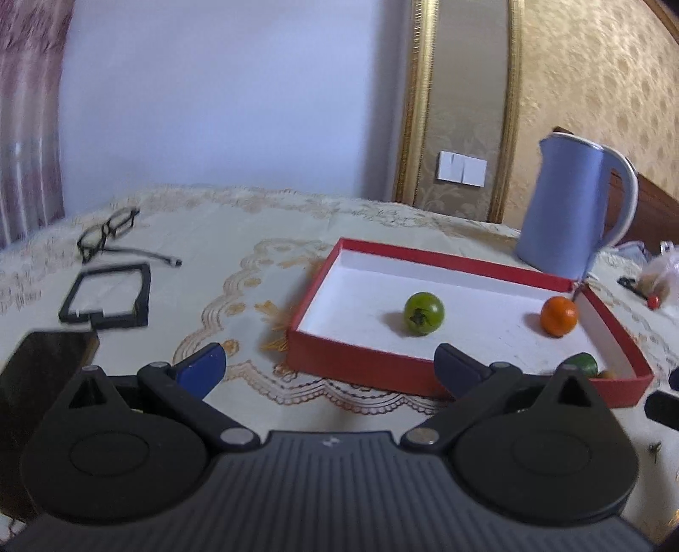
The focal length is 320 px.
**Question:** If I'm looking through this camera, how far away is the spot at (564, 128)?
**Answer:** Looks like 90.2cm.

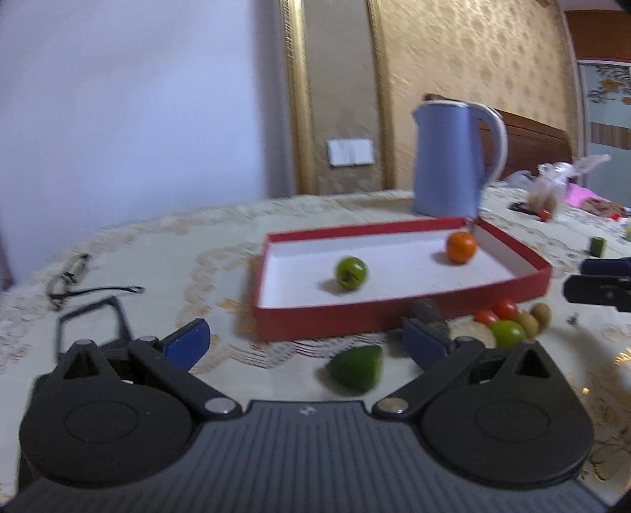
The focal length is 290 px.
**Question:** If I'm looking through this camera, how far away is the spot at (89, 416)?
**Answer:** Looks like 4.4cm.

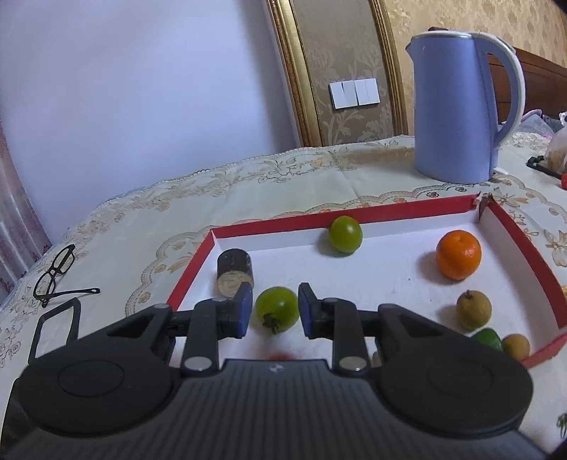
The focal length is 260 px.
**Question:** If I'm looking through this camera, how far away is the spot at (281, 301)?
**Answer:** Looks like 18.4cm.

